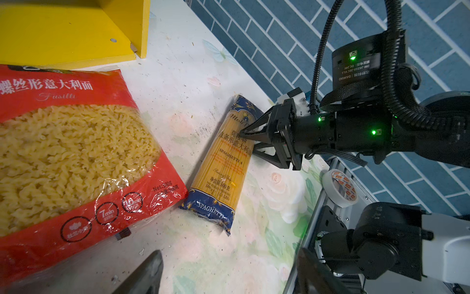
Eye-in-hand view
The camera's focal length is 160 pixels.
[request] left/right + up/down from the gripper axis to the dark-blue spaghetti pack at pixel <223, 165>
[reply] Left 0.005 metres; down 0.038 metres.
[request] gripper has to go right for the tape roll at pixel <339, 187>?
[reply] Yes.
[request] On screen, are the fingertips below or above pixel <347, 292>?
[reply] Above.
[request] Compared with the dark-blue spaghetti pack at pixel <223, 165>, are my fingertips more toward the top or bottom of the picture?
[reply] Bottom.
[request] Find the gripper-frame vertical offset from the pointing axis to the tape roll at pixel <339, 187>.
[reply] Down 0.158 metres.
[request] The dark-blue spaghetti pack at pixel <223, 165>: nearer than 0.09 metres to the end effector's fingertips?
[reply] No.
